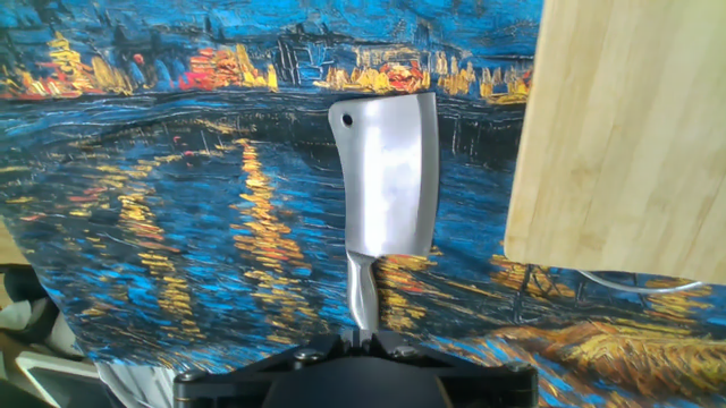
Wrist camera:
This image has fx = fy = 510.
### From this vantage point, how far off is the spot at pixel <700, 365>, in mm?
525 mm

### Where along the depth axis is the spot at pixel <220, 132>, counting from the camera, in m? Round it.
0.45 m

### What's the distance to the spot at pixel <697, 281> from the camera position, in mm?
454 mm

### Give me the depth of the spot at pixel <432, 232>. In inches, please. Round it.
19 in

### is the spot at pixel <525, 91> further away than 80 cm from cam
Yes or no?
no

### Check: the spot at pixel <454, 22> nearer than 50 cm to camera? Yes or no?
yes

